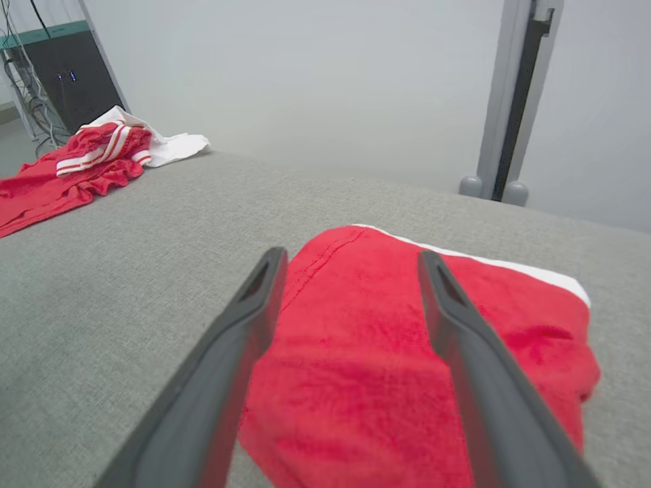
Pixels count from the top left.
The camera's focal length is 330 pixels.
Prompt: How far does point (535, 158) lie from the point of view of this shot?
Response: 52.5 cm

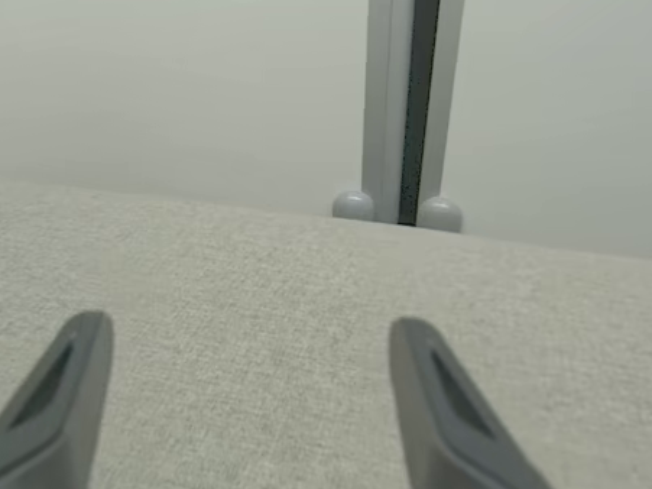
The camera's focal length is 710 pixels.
Prompt: How far does point (522, 223) lie from the point of view of this shot?
Response: 65.2 cm

